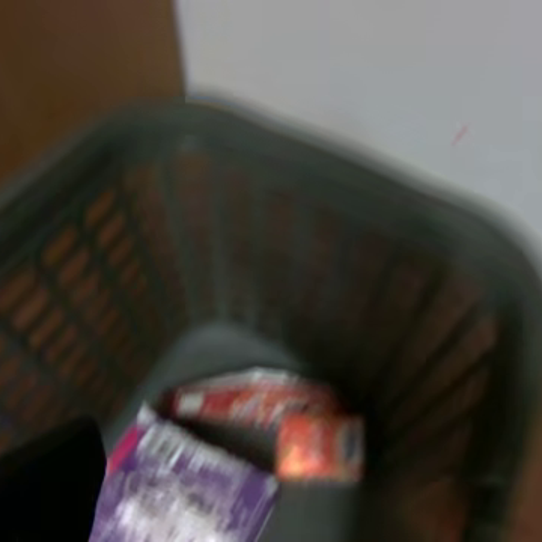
> Which direction, right or left, in the image should the purple packet @ column 184, row 494 be carried to place it onto the red packet @ column 321, row 438?
Right
> Putting the red packet @ column 321, row 438 into the spot the purple packet @ column 184, row 494 currently occupies means moving it which way in the image, right or left?
Left
